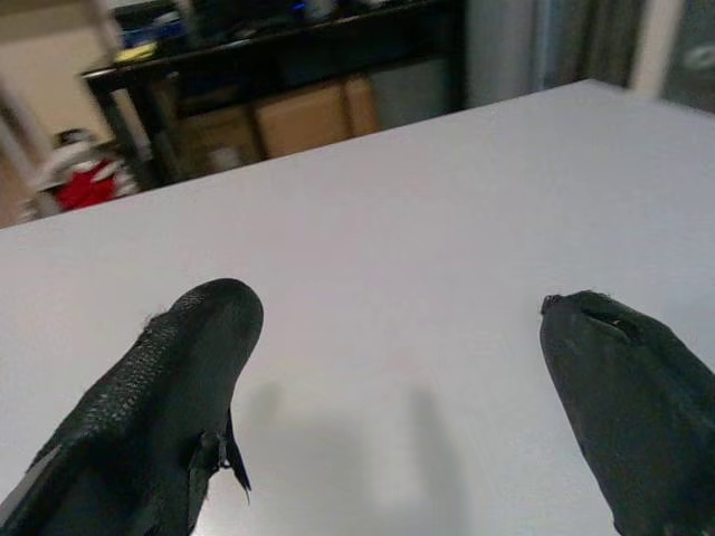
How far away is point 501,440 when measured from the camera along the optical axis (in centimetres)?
20.4

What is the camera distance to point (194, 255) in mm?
362

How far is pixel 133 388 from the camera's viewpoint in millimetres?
62

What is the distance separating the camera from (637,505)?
0.072 meters

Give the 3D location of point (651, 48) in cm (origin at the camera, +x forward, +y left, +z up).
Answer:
(80.4, -51.6, 38.9)

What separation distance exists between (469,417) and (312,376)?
85 millimetres

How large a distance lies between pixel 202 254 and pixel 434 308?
7.66 inches

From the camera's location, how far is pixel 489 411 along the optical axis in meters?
0.217

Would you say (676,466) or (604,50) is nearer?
(676,466)

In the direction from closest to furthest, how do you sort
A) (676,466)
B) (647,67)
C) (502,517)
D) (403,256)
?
(676,466)
(502,517)
(403,256)
(647,67)

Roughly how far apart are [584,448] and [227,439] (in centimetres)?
6.8

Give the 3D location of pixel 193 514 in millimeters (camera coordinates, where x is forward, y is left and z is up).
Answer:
(70, 26, -38)

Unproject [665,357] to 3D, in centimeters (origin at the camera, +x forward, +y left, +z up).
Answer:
(6.9, -4.6, -1.4)

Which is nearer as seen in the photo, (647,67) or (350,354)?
(350,354)

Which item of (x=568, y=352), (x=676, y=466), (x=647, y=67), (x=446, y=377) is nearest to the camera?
(x=676, y=466)

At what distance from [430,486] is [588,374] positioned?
0.133 meters

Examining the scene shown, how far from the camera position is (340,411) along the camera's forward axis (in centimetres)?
22.8

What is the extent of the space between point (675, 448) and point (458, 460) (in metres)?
0.149

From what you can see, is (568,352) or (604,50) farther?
(604,50)

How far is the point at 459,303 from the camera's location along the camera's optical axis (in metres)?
0.276

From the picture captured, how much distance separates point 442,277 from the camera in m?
0.296

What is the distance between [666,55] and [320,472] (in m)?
0.935

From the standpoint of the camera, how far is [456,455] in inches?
8.00
